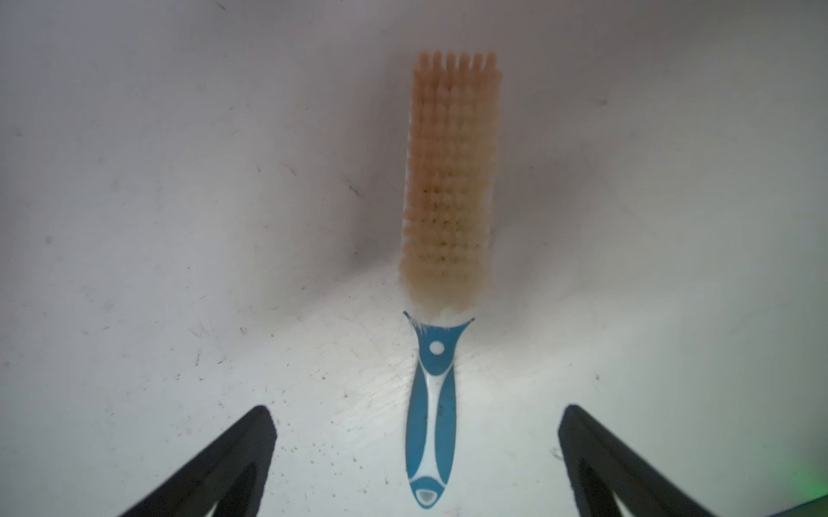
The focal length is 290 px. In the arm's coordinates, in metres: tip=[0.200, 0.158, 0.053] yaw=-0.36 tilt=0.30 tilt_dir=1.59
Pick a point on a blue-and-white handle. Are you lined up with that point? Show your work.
Blue-and-white handle: at (432, 406)
Going straight down, the gripper lands at: (426, 361)
Error right in the image: about 0.003 m
Error up in the image: about -0.022 m
Image right, in the arm's axes = (cos(yaw), sin(yaw)) = (cos(-0.36), sin(-0.36)) = (0.936, -0.352)
Image up, in the arm's axes = (-sin(yaw), cos(yaw)) = (0.352, 0.936)
Move = error right * image right + error up * image up = 0.003 * (0.936, -0.352) + (-0.022) * (0.352, 0.936) = (-0.005, -0.022) m
Goal = tip + move = (0.200, 0.158) + (-0.005, -0.022) = (0.195, 0.136) m
Distance to move = sqrt((-0.005)^2 + (-0.022)^2) = 0.023 m
Lined up (within 0.02 m)? 0.023 >= 0.02, so no
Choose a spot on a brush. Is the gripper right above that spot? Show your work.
Brush: at (455, 87)
Going straight down, the gripper lands at: (426, 361)
Error right in the image: about 0.010 m
Error up in the image: about 0.099 m
Image right, in the arm's axes = (cos(yaw), sin(yaw)) = (cos(-0.36), sin(-0.36)) = (0.936, -0.352)
Image up, in the arm's axes = (-sin(yaw), cos(yaw)) = (0.352, 0.936)
Move = error right * image right + error up * image up = 0.010 * (0.936, -0.352) + 0.099 * (0.352, 0.936) = (0.044, 0.089) m
Goal = tip + move = (0.200, 0.158) + (0.044, 0.089) = (0.244, 0.247) m
Distance to move = sqrt(0.044^2 + 0.089^2) = 0.099 m
Lined up (within 0.02 m)? 0.099 >= 0.02, so no
